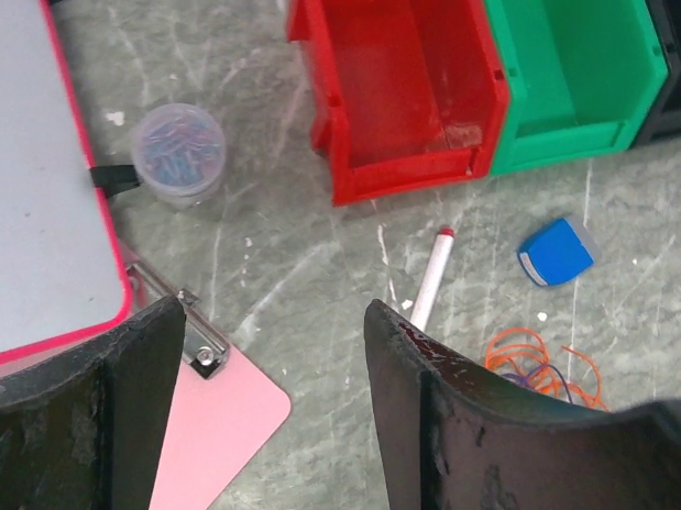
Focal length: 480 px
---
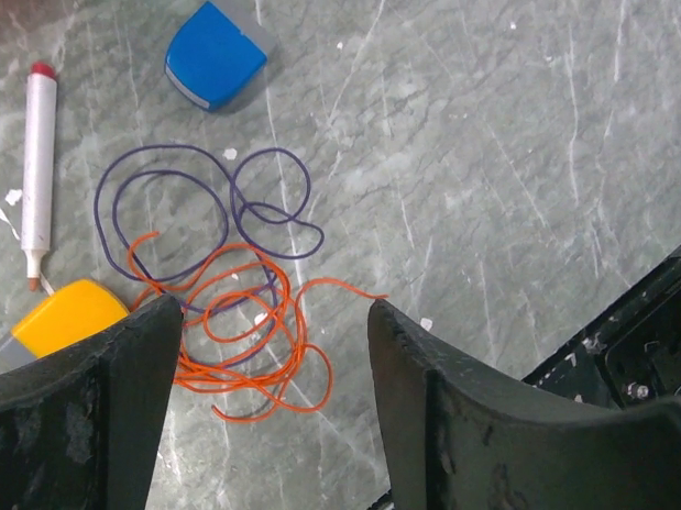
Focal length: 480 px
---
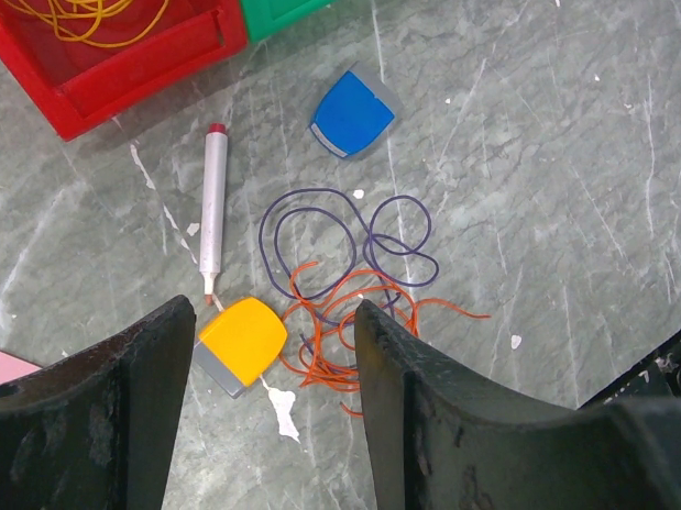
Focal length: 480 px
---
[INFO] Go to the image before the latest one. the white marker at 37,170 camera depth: 23.1cm.
